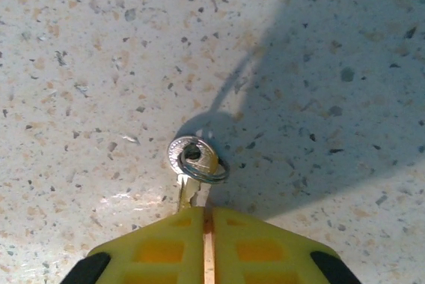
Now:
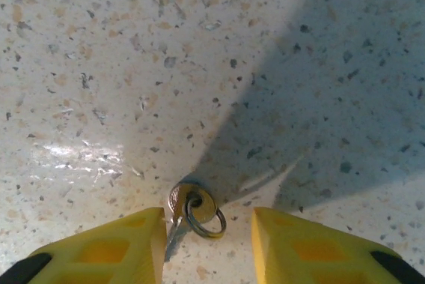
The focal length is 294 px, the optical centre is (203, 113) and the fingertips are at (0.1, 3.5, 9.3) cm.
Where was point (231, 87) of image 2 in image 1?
[195, 21]
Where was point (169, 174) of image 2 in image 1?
[162, 132]
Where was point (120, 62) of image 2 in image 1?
[85, 30]
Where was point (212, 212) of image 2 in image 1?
[215, 162]
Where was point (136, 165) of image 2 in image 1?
[128, 132]
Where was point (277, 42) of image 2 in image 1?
out of view
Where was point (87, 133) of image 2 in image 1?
[75, 110]
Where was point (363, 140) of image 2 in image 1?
[356, 37]
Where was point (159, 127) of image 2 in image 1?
[139, 84]
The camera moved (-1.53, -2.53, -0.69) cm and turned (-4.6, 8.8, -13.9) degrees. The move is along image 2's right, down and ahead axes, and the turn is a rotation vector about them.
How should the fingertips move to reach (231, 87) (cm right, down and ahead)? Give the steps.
In image 1: (195, 21)
Lens distortion: small
Corrected for the turn = (195, 21) rotated by (4.6, -8.8, 13.9) degrees = (175, -11)
Disparity in y = -11 − 87 = -98 px
Pixels from centre = -11 − 113 = -124 px
Depth = (focal length × move down − pixels from centre × move ahead) ÷ disparity = (294 × (-2.53) − (-124) × (-0.69)) ÷ (-98) = (-743.82 − 85.56) ÷ (-98) = -829.38 ÷ (-98) = 8.5 cm
Right of the camera = (x − centre x) × depth ÷ focal length = (231 − 203) × 8.5 ÷ 294 = 0.8 cm
Down from the camera = (y − centre y) × depth ÷ focal length = (87 − 113) × 8.5 ÷ 294 = -0.8 cm
From the fingertips = (right, down, depth) − fingertips = (0.8, -0.8, 8.5) − (0.1, 3.5, 9.3) = (0.7, -4.3, -0.8) cm
Would the fingertips close on that exact spot? no
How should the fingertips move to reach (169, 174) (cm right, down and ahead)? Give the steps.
In image 1: (162, 132)
Lens distortion: small
Corrected for the turn = (162, 132) rotated by (4.6, -8.8, 13.9) degrees = (114, 92)
Disparity in y = 92 − 174 = -82 px
Pixels from centre = 92 − 113 = -21 px
Depth = (focal length × move down − pixels from centre × move ahead) ÷ disparity = (294 × (-2.53) − (-21) × (-0.69)) ÷ (-82) = (-743.82 − 14.49) ÷ (-82) = -758.31 ÷ (-82) = 9.2 cm
Right of the camera = (x − centre x) × depth ÷ focal length = (169 − 203) × 9.2 ÷ 294 = -1.1 cm
Down from the camera = (y − centre y) × depth ÷ focal length = (174 − 113) × 9.2 ÷ 294 = 1.9 cm
From the fingertips = (right, down, depth) − fingertips = (-1.1, 1.9, 9.2) − (0.1, 3.5, 9.3) = (-1.2, -1.6, -0.1) cm
Would the fingertips close on that exact spot? maybe
